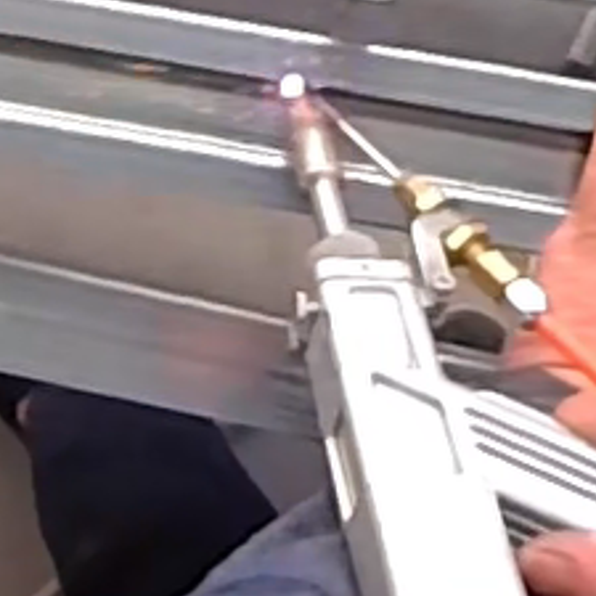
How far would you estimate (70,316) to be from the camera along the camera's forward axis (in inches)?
25.24

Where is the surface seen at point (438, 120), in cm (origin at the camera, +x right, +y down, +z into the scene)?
(5.5, -7.0, 59.3)

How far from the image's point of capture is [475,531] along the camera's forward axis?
17.23 inches

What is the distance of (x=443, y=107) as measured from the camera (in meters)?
0.592

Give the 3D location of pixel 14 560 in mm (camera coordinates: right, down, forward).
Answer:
(-277, 256, 1451)

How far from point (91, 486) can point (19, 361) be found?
15.75 inches

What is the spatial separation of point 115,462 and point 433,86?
0.507 m

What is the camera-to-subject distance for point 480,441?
46.0cm

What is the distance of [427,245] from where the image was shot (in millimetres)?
532

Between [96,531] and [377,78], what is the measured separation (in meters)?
0.532

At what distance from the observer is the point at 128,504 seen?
1022mm

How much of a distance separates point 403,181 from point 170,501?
0.511 meters

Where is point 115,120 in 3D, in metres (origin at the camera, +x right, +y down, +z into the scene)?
(-0.073, -0.071, 0.587)

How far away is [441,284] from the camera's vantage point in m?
0.514

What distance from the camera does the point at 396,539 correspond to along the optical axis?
431 mm

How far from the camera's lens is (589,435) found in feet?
1.527
